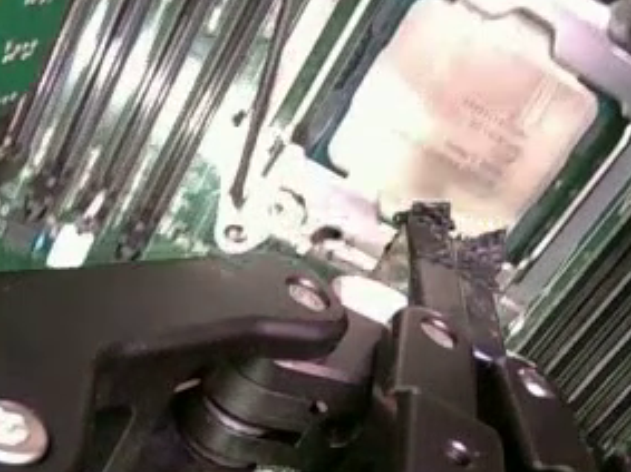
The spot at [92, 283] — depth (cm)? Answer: 9.6
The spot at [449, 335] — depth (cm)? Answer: 12.3
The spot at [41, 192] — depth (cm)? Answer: 18.7
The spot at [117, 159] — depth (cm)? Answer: 19.0
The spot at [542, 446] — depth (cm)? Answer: 10.6
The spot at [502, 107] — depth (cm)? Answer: 17.5
